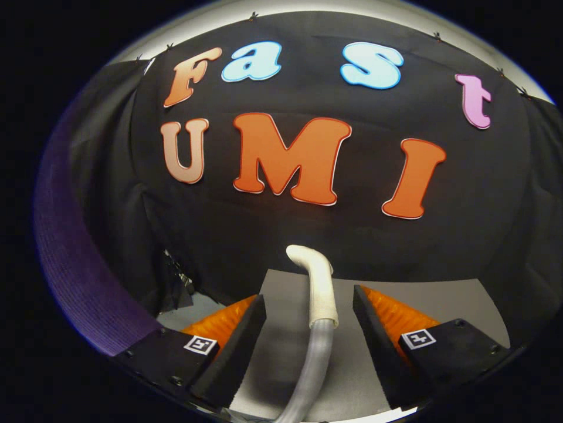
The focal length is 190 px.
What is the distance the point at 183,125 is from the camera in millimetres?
685

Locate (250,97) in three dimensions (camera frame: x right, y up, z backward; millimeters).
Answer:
(-127, 450, -552)

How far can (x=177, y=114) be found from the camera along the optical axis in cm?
66.7

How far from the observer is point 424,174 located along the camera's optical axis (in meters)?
0.477

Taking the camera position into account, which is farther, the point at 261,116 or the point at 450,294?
the point at 261,116

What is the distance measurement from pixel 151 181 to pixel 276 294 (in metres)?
1.041

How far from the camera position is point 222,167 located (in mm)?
714

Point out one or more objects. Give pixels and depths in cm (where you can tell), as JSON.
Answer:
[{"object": "steamer hose", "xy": [315, 353]}, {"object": "booth wall", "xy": [341, 235], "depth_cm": 67.3}, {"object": "white sleeve", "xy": [322, 294]}, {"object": "small square marker", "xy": [418, 339], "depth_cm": 5.3}, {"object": "purple ribbed fabric", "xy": [71, 264]}]

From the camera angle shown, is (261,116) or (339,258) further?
(339,258)

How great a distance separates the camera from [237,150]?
2.181 ft

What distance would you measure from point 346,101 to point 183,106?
0.674 metres

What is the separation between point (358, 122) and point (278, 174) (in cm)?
32.6

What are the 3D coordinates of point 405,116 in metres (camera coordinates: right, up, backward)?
(0.355, 0.338, -0.419)

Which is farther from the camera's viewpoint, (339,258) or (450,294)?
(339,258)

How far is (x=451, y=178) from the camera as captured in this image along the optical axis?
44.5 cm

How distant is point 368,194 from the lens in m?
0.570

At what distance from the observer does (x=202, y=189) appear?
2.621 feet

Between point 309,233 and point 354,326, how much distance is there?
0.509 meters
